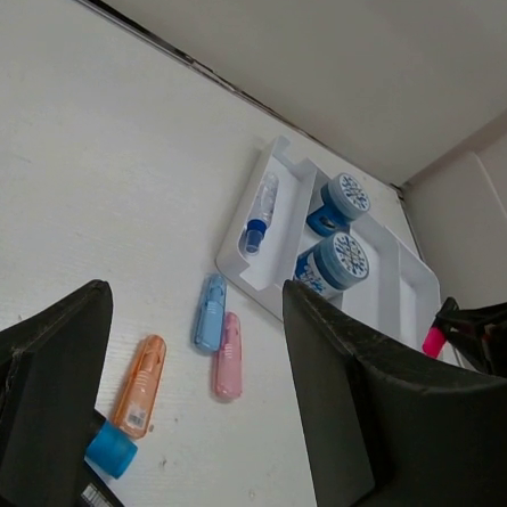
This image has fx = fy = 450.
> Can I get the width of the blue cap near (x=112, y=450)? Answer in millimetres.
31 millimetres
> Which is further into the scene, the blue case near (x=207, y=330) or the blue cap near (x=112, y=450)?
the blue case
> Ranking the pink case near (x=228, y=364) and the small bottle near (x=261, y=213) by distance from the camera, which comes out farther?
the small bottle
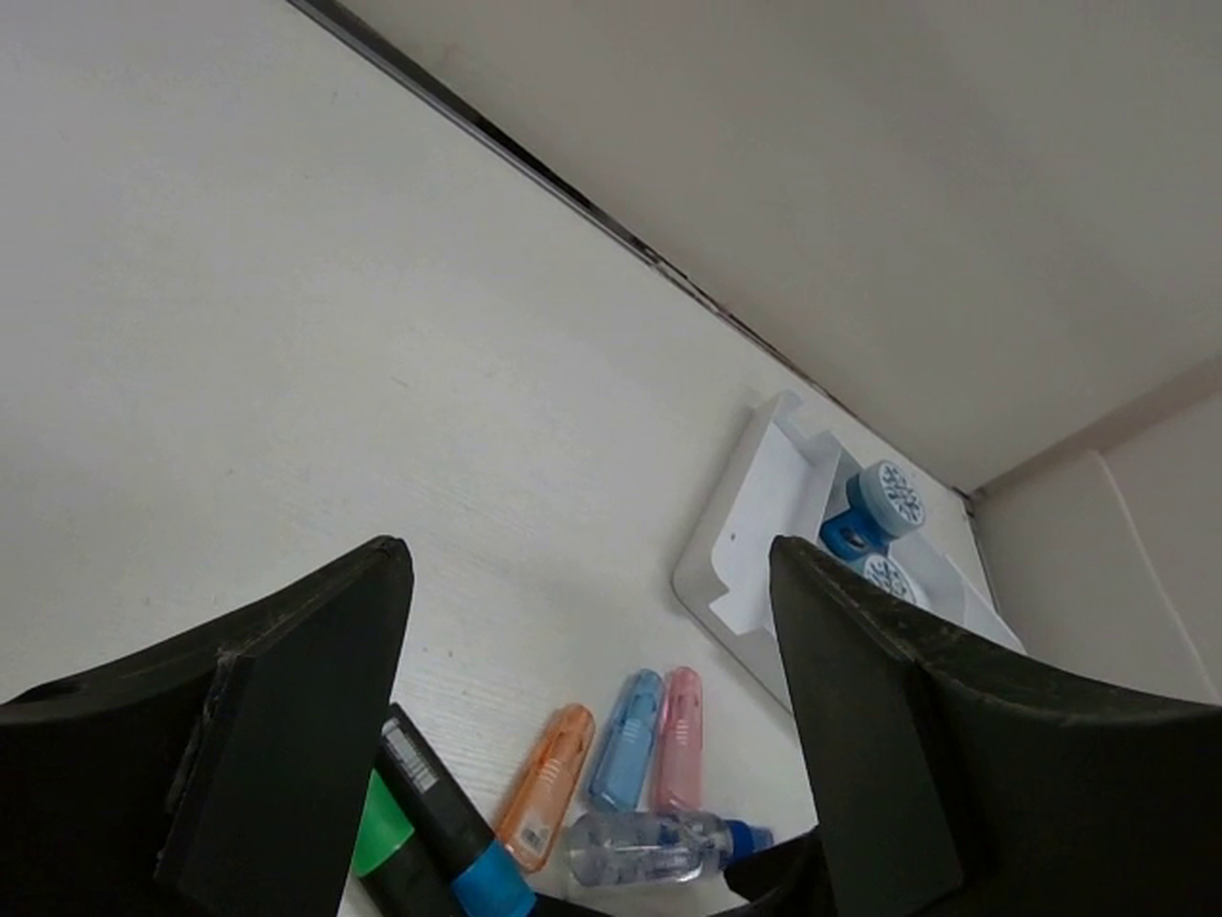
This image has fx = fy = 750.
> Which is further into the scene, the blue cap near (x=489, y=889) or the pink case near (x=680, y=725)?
the pink case
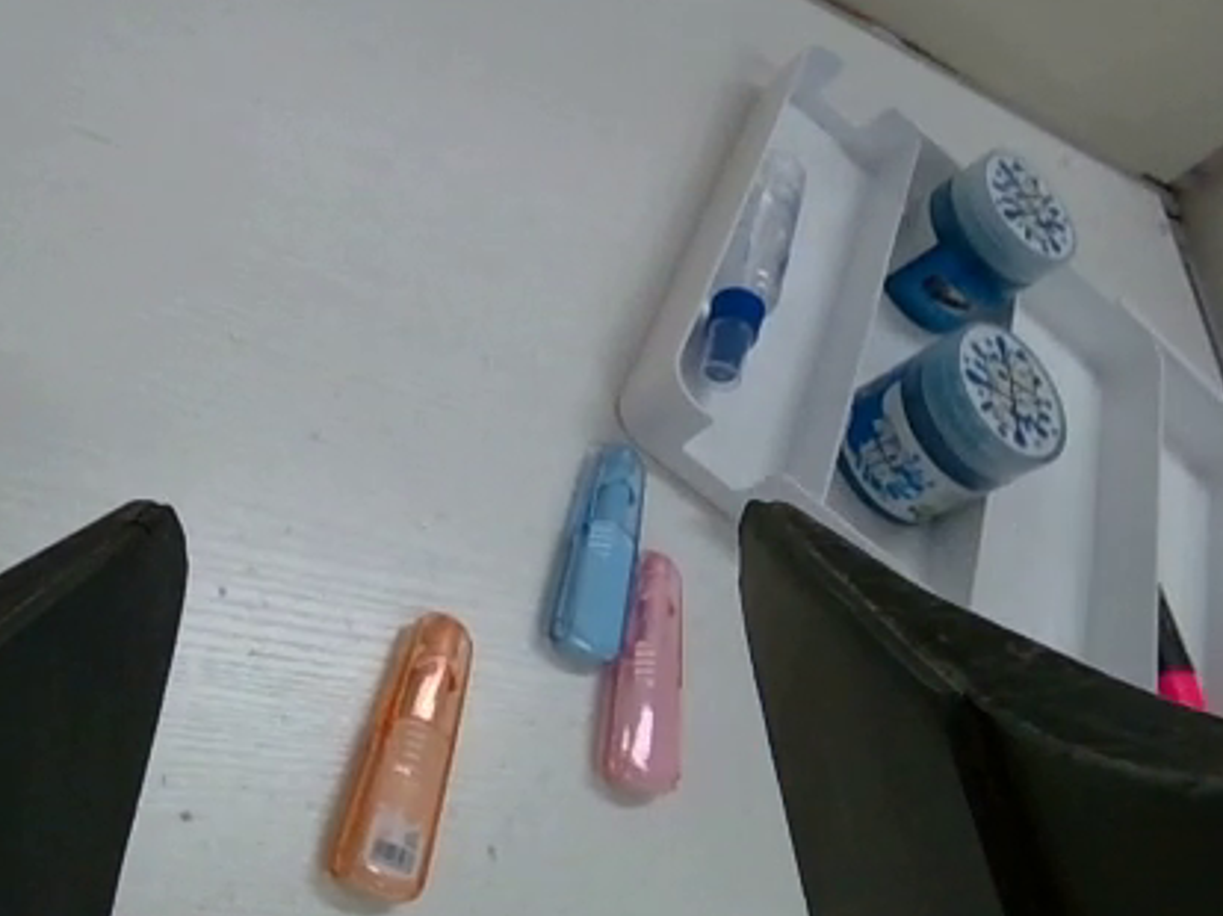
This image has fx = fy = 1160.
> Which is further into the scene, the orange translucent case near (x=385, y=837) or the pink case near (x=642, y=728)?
the pink case
